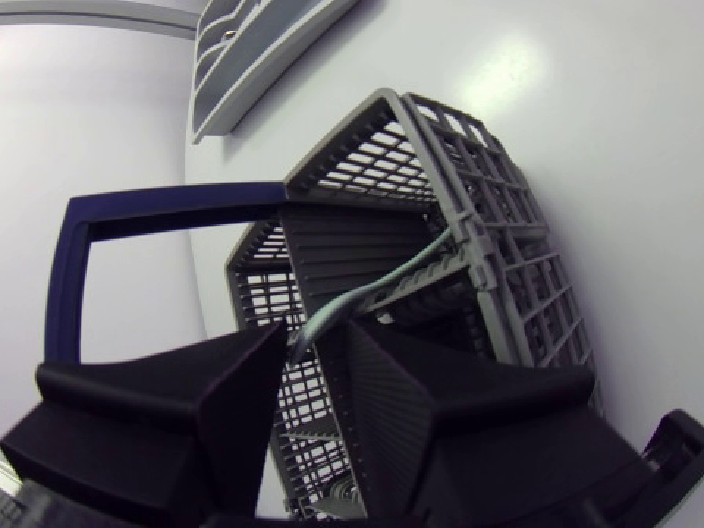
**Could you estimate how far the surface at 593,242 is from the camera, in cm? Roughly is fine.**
14 centimeters.

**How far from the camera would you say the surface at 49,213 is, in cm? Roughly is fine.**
47 centimeters.

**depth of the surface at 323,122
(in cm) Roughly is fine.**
30 centimeters.

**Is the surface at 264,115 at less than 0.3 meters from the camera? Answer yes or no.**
No.

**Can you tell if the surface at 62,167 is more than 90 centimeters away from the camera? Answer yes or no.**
No.

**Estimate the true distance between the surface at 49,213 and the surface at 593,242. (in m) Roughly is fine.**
0.82 meters.

